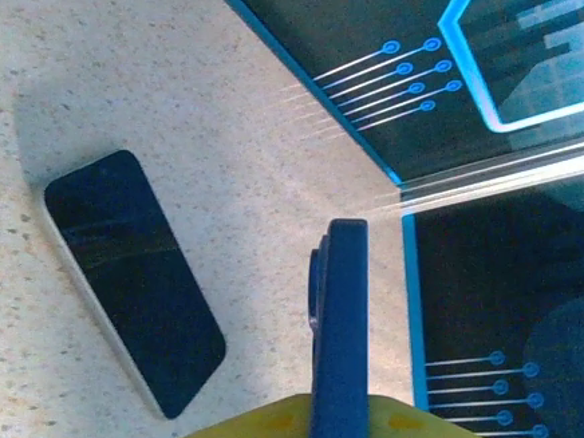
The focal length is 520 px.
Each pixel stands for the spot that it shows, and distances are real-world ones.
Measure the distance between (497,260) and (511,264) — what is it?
2.0 centimetres

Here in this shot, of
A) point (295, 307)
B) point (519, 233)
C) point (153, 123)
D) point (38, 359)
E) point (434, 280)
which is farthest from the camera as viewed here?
point (434, 280)

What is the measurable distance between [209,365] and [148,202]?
0.349ft

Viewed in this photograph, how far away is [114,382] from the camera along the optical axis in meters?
0.28

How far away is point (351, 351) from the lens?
77 millimetres

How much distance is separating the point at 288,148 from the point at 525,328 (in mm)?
400

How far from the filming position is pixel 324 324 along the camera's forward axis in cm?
8.1

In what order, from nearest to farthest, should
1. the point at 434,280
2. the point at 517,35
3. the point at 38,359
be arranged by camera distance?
1. the point at 38,359
2. the point at 517,35
3. the point at 434,280

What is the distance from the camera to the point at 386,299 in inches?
24.13

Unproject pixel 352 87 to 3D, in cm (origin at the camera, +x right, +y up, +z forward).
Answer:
(7.1, 15.2, 60.7)

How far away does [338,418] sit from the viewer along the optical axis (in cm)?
6.8

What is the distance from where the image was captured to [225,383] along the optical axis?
346 millimetres

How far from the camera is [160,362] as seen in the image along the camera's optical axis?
292 millimetres

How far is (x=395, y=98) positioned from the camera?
2.041ft

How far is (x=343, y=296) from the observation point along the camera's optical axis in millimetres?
86

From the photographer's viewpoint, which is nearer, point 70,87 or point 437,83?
point 70,87

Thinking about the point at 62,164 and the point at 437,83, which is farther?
the point at 437,83

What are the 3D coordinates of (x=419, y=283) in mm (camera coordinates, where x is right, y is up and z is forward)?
(189, -95, 756)

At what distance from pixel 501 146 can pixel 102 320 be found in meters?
0.60

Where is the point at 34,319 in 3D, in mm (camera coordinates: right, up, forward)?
(-119, -47, 248)

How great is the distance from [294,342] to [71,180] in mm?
226

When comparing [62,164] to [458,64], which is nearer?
[62,164]

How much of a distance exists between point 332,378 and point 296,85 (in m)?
0.49
